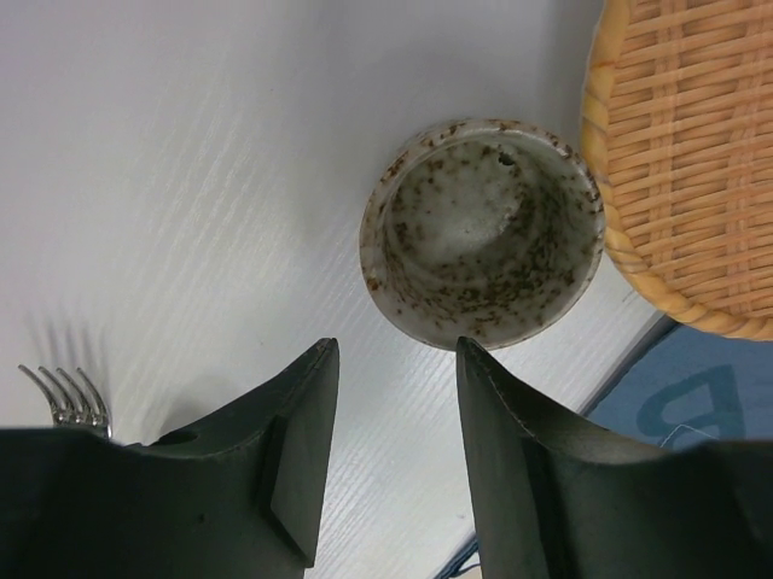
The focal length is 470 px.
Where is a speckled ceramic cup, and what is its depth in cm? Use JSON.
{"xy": [482, 228], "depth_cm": 17.2}
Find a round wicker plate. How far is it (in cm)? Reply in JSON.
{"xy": [687, 157], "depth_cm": 15.6}
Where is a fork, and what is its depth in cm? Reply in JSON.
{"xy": [65, 391], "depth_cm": 19.9}
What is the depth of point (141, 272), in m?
0.179
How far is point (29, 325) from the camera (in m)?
0.186
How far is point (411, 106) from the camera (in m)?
0.158
